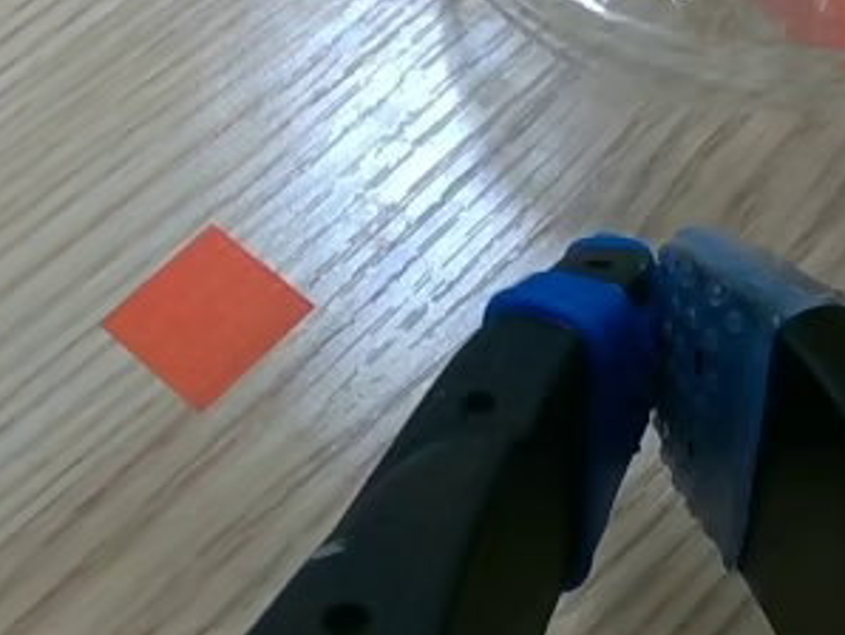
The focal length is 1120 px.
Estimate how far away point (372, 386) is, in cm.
14.3
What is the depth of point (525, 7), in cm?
16.9
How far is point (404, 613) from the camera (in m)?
0.07
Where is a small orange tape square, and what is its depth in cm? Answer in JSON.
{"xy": [208, 316], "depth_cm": 14.7}
